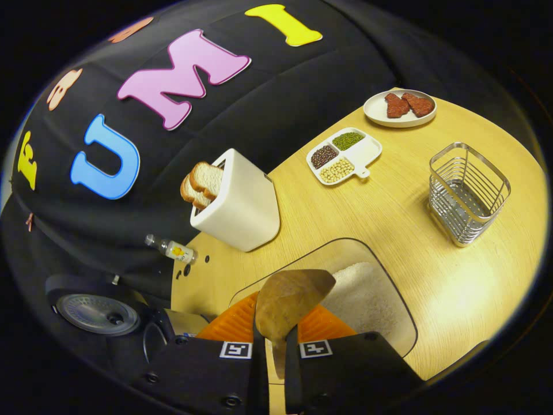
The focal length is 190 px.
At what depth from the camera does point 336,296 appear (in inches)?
8.92

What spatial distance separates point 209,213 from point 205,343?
28.4 centimetres

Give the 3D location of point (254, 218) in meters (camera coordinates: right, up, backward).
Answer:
(-0.043, -0.025, -0.355)

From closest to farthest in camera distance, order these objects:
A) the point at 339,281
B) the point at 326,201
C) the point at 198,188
the point at 339,281
the point at 198,188
the point at 326,201

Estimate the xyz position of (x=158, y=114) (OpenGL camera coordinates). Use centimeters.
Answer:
(-37.5, 34.2, -43.2)

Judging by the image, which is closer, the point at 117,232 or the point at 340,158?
the point at 340,158

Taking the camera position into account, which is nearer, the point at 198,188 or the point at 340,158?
the point at 198,188

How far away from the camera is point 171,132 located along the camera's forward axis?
48.7 centimetres

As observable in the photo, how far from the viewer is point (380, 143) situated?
0.326 meters

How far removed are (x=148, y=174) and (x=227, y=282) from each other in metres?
0.497

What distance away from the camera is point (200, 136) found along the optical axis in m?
0.527

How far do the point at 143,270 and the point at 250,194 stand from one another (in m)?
0.766

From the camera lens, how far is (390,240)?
0.786ft

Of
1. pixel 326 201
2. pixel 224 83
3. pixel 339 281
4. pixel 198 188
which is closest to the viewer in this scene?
pixel 339 281

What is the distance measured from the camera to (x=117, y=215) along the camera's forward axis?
1.774 feet

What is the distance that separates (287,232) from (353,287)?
20.7cm

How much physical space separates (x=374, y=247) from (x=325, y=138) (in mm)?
385

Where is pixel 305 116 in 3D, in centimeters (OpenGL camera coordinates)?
(10.1, 36.2, -57.4)

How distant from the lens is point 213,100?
1.525 feet

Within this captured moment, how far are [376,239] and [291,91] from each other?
568 millimetres

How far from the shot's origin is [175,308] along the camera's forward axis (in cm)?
50.9

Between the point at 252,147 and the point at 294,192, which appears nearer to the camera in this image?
the point at 294,192

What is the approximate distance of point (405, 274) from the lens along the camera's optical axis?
0.196 metres
